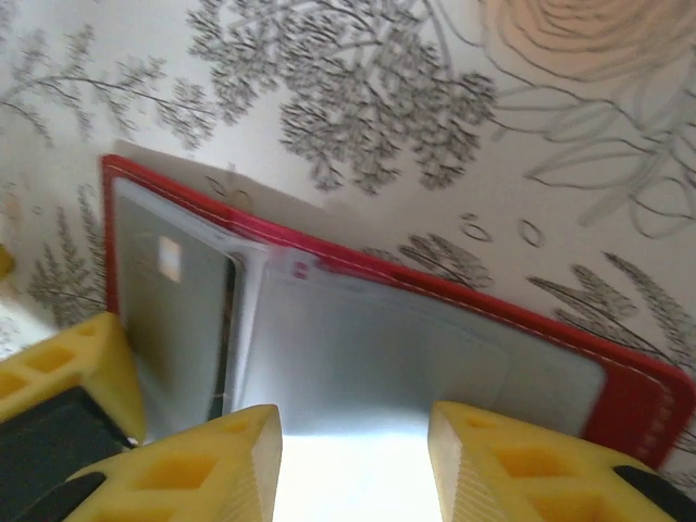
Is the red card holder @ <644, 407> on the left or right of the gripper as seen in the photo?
Right
